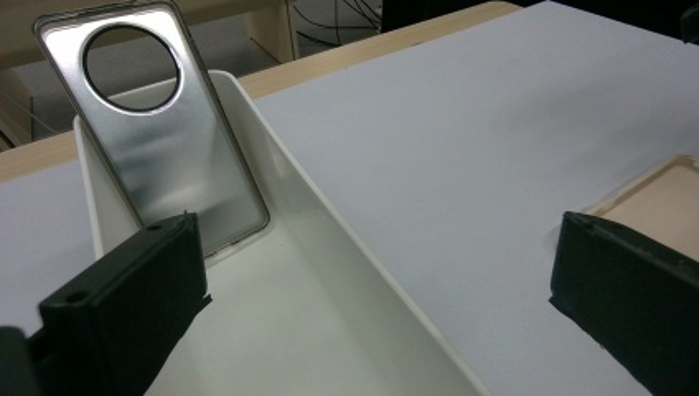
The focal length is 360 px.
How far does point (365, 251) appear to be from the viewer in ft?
0.456

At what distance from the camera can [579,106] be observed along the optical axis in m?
0.376

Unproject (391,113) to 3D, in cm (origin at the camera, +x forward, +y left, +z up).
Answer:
(37.6, -4.4, 9.0)

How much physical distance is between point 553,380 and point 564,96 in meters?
0.314

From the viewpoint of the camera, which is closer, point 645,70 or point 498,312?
point 498,312

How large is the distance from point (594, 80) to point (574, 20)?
0.179m

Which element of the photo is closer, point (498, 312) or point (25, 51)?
point (498, 312)

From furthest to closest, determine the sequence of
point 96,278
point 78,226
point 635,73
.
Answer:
point 635,73 → point 78,226 → point 96,278

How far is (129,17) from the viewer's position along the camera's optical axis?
21.7 cm

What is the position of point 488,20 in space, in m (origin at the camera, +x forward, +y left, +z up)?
(0.587, -0.230, 0.293)

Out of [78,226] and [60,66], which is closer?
[60,66]

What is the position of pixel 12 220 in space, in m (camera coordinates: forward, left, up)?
(0.285, 0.271, -0.018)

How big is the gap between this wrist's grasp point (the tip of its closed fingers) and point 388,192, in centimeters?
18.4

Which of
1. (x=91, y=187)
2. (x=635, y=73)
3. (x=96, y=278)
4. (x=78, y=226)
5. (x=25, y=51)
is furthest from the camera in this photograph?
(x=25, y=51)

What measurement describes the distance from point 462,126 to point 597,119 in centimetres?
13.9

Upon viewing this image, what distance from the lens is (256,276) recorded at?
0.241m

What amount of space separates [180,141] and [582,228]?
229mm

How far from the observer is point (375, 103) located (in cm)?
38.9

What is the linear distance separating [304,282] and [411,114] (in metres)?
0.219

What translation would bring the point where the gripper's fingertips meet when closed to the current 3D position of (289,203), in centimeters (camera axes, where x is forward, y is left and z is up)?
(10.8, 4.7, 0.4)

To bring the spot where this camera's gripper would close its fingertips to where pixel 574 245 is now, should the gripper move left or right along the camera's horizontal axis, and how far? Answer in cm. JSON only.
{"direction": "right", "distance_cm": 4.3}

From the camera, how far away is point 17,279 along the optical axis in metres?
0.245

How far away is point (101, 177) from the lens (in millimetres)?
196

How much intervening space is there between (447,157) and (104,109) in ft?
0.858

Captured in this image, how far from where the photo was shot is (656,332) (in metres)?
0.066

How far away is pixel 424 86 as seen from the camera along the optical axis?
0.412 metres

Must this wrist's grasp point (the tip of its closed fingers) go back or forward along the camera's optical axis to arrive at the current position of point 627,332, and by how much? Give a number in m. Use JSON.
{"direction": "back", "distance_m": 0.041}
